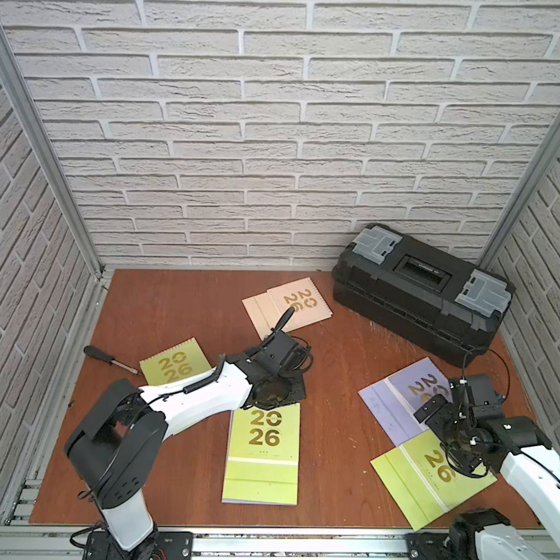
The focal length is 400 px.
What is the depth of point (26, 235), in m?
0.914
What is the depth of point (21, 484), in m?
0.870
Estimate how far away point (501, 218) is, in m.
1.127
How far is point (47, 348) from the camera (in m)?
1.016
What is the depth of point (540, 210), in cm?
101.0
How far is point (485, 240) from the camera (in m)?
1.195
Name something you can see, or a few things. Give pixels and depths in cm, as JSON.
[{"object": "black handled screwdriver", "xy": [94, 351], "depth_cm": 102.4}, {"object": "black plastic toolbox", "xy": [446, 306], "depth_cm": 92.8}]
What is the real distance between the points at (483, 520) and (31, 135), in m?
1.182
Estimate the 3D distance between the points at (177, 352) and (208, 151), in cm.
50.4
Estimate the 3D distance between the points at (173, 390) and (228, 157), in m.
0.670
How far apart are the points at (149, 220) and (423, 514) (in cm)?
99.0
